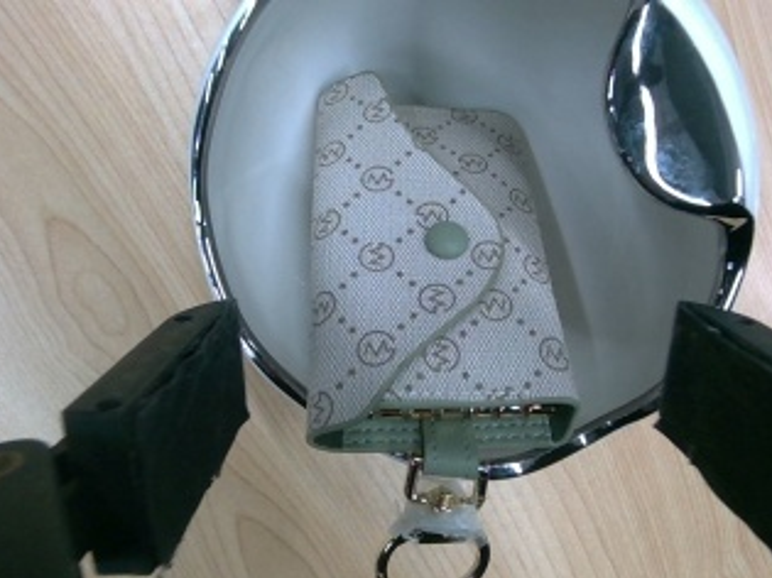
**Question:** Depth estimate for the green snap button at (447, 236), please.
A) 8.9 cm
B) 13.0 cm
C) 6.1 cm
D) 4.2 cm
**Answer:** B) 13.0 cm

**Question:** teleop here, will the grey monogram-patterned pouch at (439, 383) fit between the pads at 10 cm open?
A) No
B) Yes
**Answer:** B) Yes

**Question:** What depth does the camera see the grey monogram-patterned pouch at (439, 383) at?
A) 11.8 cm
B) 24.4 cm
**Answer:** A) 11.8 cm

